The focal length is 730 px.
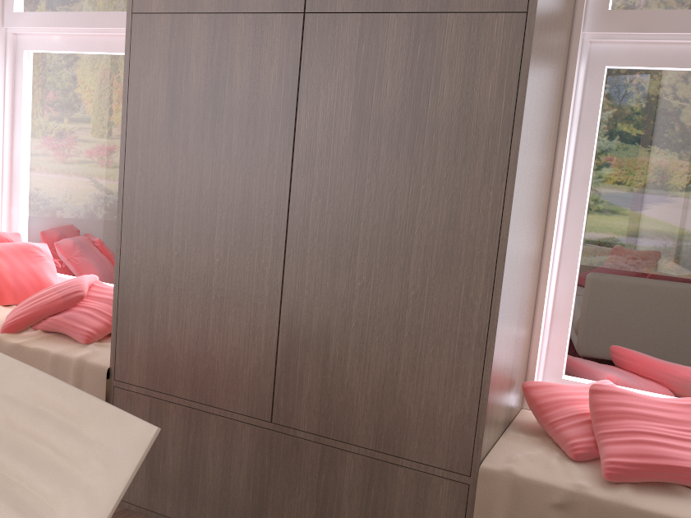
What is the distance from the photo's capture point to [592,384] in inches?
92.7

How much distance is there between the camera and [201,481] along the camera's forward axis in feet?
8.40

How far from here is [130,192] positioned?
259 centimetres

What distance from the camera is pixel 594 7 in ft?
8.16

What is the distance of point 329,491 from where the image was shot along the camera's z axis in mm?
2346

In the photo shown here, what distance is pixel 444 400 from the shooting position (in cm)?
215

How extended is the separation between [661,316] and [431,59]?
124 centimetres

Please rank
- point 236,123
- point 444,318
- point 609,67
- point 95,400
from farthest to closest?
point 609,67 → point 236,123 → point 444,318 → point 95,400

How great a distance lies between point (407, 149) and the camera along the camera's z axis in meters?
2.14

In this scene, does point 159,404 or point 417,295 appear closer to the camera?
point 417,295

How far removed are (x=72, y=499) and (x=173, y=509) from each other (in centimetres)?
110

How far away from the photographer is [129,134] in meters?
2.57

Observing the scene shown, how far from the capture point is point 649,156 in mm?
2529

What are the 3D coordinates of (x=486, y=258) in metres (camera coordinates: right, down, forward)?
(0.40, 0.00, 2.07)

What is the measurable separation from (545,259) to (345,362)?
2.74ft

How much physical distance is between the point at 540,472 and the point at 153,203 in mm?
1542

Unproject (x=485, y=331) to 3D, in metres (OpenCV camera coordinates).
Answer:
(0.40, 0.21, 2.09)

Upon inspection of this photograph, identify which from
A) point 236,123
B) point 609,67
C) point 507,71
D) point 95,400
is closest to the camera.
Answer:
point 95,400

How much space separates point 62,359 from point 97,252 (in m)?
0.96

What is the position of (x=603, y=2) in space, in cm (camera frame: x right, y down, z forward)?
(87, -87, 247)

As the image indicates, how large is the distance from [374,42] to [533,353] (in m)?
1.24

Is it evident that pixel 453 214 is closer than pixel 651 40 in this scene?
Yes
